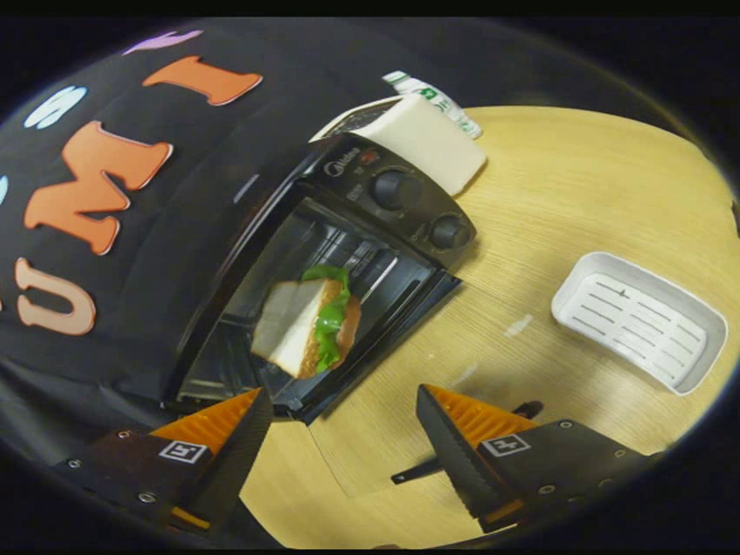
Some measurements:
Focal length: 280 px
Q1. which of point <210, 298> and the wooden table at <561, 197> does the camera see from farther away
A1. the wooden table at <561, 197>

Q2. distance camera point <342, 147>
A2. approx. 7 in

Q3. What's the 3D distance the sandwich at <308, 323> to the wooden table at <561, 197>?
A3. approx. 11 in

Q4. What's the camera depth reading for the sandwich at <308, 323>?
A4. approx. 9 in

